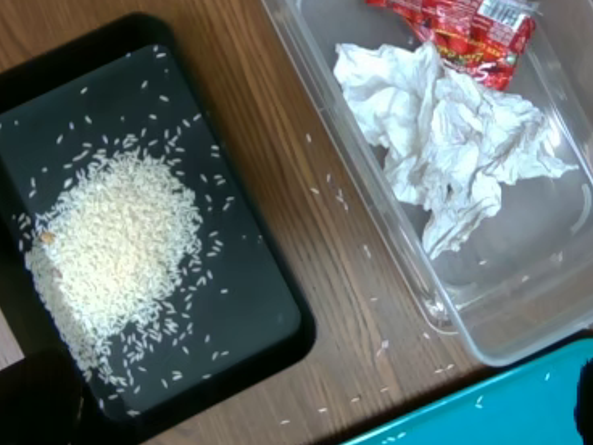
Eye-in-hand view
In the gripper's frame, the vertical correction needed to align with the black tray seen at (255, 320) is 0.19 metres down.
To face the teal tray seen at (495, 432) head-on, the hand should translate 0.13 metres to the right and 0.28 metres down.
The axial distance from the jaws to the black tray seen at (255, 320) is 0.25 metres.
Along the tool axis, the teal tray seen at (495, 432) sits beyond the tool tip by 0.22 metres.
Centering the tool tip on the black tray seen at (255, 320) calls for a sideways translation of 0.06 metres to the left.
